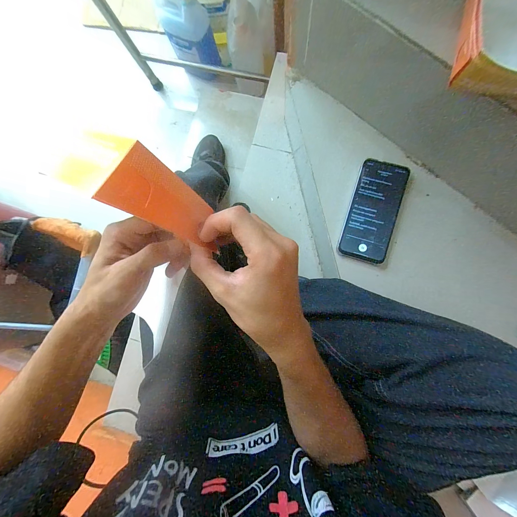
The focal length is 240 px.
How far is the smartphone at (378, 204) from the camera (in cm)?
38.8
